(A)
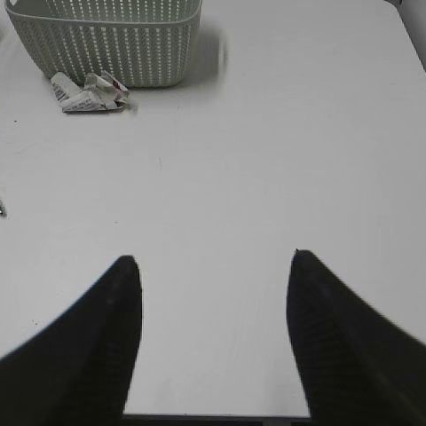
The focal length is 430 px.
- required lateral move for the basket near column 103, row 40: left
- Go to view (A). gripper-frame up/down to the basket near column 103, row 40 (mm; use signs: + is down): -32
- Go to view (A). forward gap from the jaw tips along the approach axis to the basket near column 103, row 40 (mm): 392
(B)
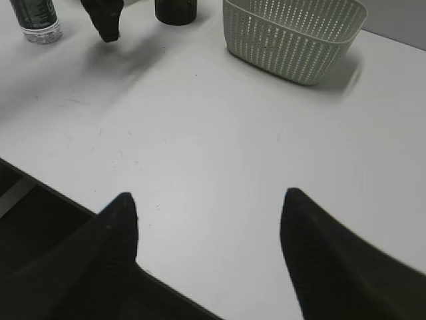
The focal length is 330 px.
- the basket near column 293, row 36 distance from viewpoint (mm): 454
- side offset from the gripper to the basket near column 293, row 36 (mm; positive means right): 121
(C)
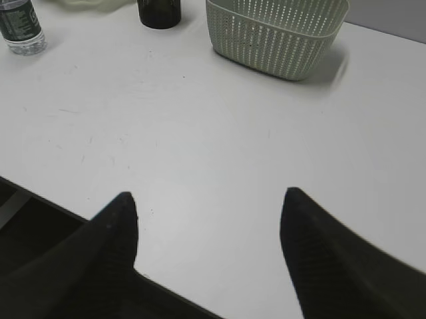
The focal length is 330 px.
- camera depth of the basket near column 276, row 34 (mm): 457
